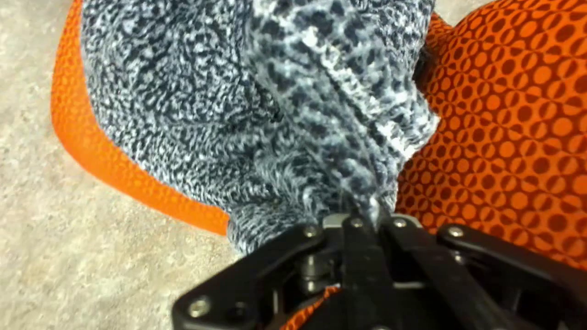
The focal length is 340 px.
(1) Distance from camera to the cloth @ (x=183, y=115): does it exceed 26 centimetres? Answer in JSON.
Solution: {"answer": true}
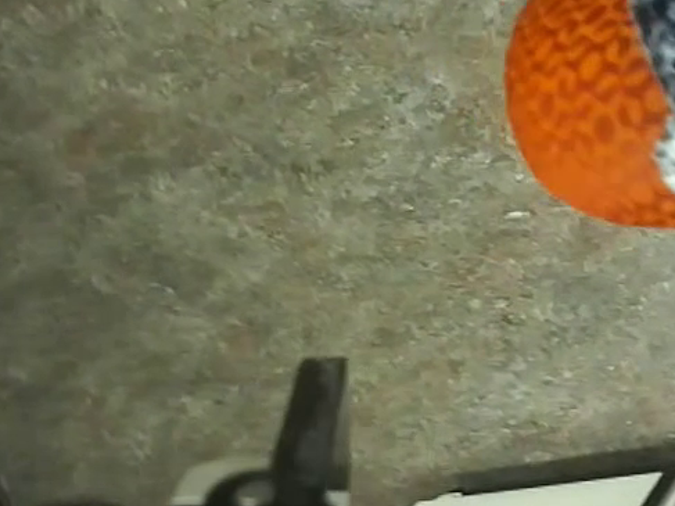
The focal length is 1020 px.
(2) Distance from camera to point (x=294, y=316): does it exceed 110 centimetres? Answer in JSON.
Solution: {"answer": true}
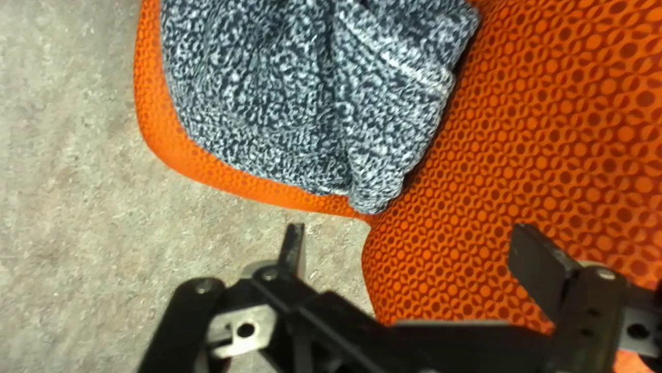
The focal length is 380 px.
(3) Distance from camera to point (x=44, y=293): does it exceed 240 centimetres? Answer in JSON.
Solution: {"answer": false}
